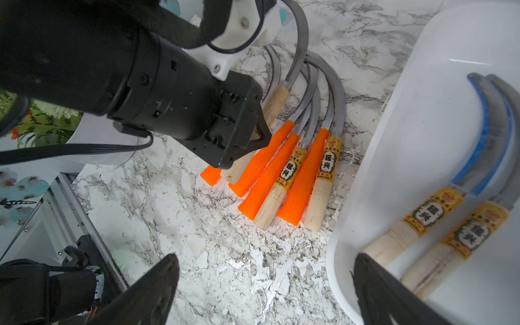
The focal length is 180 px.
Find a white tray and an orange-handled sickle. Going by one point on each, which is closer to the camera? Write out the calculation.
White tray: pixel (425, 138), depth ≈ 24.5 cm
Orange-handled sickle: pixel (250, 207), depth ≈ 27.6 cm
Comparison: 24.5 < 27.6
Closer: white tray
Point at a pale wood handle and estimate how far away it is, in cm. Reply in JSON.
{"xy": [277, 194], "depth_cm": 26.3}
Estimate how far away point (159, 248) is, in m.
0.324
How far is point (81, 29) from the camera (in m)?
0.071
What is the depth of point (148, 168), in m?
0.385
